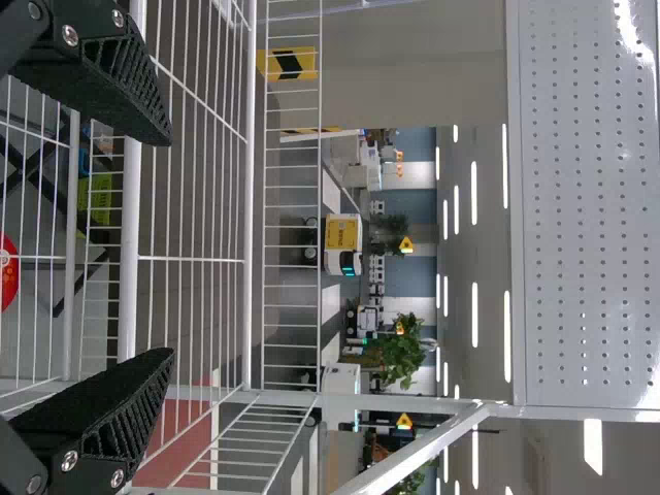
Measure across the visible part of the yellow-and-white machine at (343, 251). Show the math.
Physical size ≈ 72.2 cm
Endpoints: (343, 215), (343, 274)
Apparent size = 274 - 215 = 59 px
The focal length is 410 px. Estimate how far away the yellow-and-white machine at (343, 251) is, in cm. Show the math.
Distance from the camera = focal length · physical size / apparent size = 410 · 72.2 / 59 = 501.7 cm
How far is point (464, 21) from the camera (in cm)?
152.5
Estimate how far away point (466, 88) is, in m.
1.812
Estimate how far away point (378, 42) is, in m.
1.581
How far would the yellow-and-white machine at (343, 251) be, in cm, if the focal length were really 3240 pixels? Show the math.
Distance from the camera = focal length · physical size / apparent size = 3240 · 72.2 / 59 = 3964.9 cm
